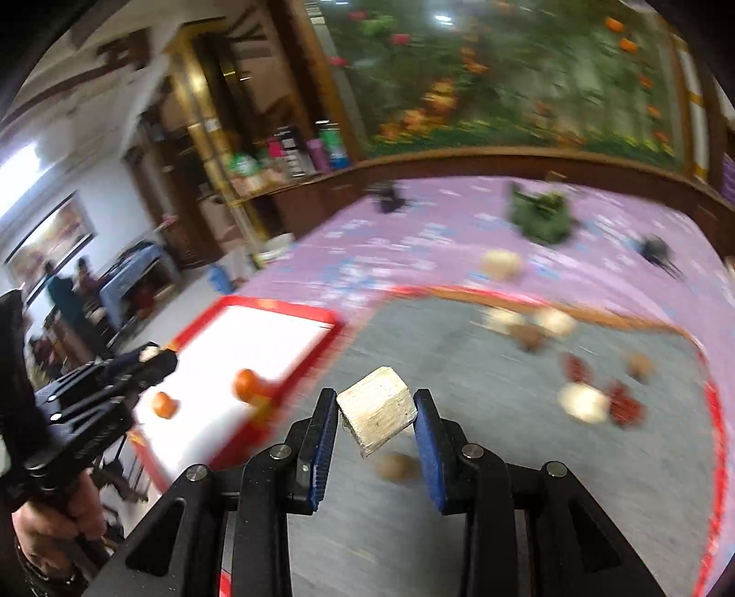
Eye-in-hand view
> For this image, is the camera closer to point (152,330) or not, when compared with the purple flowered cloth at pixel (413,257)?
no
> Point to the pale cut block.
(377,409)
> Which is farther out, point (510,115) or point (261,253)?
point (261,253)
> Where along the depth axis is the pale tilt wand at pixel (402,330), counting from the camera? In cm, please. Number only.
no pale tilt wand visible
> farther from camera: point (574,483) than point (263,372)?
no
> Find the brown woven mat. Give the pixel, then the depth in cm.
no brown woven mat in this image
